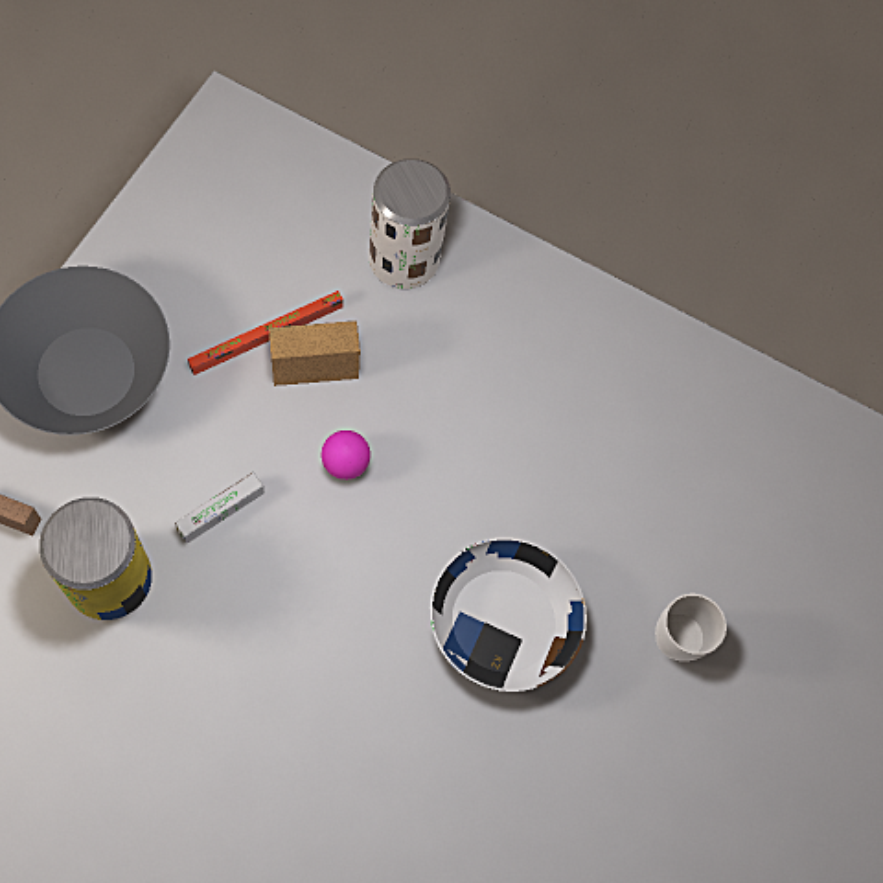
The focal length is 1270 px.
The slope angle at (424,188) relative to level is 0 deg.
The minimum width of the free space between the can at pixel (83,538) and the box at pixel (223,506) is 3.4 cm.
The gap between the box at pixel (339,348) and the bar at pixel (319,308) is 1.5 cm.
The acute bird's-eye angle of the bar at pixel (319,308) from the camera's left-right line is 29 deg.
